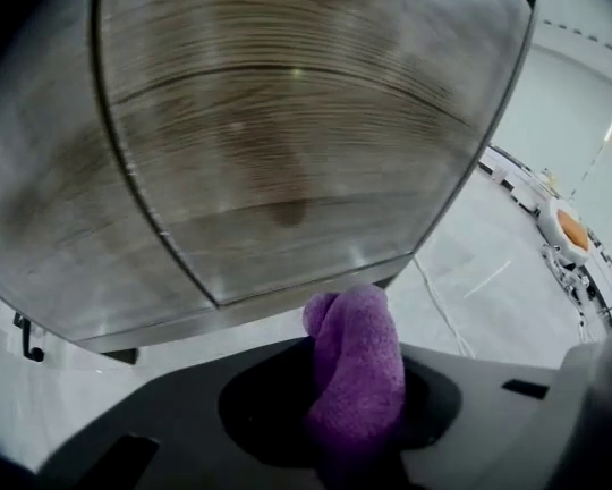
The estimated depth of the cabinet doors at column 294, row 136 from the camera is 11.0 centimetres.
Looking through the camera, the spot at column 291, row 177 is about 13.4 centimetres away.
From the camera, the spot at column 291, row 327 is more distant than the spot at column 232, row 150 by 31.5 centimetres.
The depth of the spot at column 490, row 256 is 60.4 centimetres.
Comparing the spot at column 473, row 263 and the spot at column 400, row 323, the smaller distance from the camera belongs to the spot at column 400, row 323.
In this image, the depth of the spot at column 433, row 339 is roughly 38.0 centimetres.
